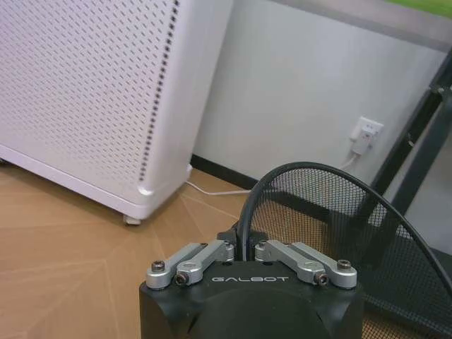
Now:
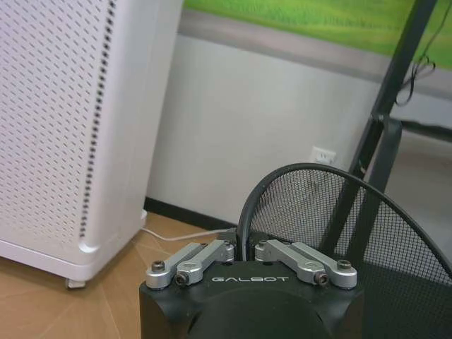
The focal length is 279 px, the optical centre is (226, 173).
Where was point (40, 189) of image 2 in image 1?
[108, 135]
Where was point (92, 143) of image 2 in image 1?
[157, 96]
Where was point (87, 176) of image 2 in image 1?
[150, 126]
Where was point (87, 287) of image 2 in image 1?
[141, 225]
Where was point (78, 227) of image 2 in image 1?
[138, 172]
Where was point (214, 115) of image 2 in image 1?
[262, 77]
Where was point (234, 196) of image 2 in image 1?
[274, 159]
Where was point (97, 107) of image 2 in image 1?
[163, 62]
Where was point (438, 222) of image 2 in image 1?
out of view
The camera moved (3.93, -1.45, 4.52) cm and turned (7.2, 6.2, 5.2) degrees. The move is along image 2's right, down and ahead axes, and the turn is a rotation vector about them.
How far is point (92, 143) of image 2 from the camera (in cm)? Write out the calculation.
In image 1: (157, 96)
Lens distortion: small
Corrected for the turn = (157, 96) rotated by (-7.2, -6.2, -5.2) degrees = (121, 139)
Shift in x = 121 - 92 = 29 px
Pixels from centre = 121 - 226 = -105 px
Depth = (focal length · move right - pixels from centre · move ahead) / shift = (279 · 3.93 - (-105) · 4.52) / 29 = (1096.47 - (-474.6)) / 29 = 1571.07 / 29 = 54.2 cm
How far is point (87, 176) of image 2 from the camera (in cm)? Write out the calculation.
In image 1: (150, 126)
Lens distortion: small
Corrected for the turn = (150, 126) rotated by (-7.2, -6.2, -5.2) degrees = (115, 169)
Shift in x = 115 - 87 = 28 px
Pixels from centre = 115 - 226 = -111 px
Depth = (focal length · move right - pixels from centre · move ahead) / shift = (279 · 3.93 - (-111) · 4.52) / 28 = (1096.47 - (-501.72)) / 28 = 1598.19 / 28 = 57.1 cm
